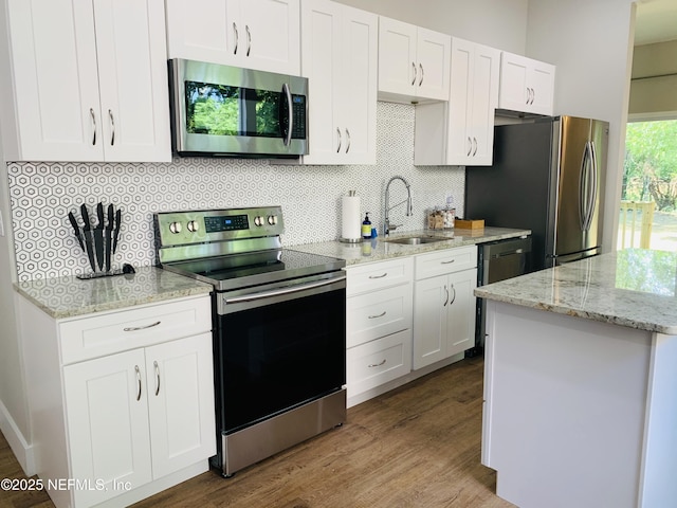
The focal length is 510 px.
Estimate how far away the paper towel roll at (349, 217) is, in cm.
332.0
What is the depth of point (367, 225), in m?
3.457
